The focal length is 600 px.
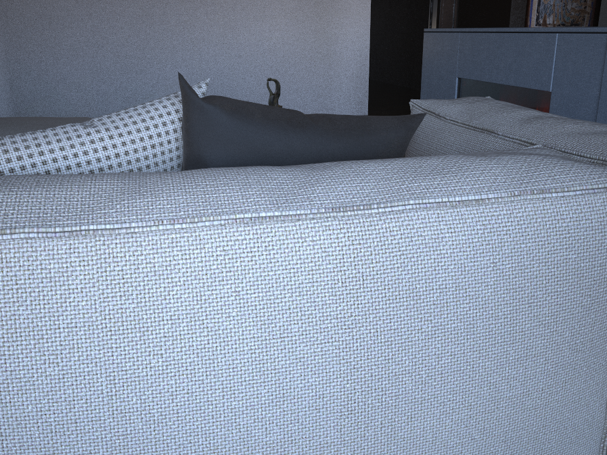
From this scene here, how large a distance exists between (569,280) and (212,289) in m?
0.50

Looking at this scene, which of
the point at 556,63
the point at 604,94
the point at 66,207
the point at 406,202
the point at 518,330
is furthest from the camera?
the point at 556,63

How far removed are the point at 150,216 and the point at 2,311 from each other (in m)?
0.20

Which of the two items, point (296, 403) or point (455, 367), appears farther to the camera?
point (455, 367)

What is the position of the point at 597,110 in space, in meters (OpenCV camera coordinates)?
(1.16, -0.46, 2.40)

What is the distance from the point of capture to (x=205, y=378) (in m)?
0.74

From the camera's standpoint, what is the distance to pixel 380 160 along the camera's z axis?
910 millimetres

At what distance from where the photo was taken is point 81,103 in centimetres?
548

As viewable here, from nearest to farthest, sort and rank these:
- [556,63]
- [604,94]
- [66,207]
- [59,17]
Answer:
[66,207] → [604,94] → [556,63] → [59,17]

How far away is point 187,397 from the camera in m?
0.73

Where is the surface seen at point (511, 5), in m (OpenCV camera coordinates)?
(2.13, -2.27, 6.15)

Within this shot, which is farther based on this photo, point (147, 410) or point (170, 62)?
point (170, 62)

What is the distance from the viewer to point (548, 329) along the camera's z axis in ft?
2.80

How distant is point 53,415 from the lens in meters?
0.71

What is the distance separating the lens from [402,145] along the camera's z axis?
111 centimetres

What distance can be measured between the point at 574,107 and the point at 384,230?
82.4 inches

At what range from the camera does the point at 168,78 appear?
5.59 m

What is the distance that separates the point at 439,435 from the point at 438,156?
41cm

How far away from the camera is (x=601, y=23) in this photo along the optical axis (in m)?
5.52

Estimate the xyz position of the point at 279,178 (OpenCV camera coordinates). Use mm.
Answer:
(-33, -67, 830)

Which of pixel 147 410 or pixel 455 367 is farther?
pixel 455 367

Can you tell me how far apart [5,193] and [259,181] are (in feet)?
1.04

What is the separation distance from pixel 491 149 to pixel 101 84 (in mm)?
4866
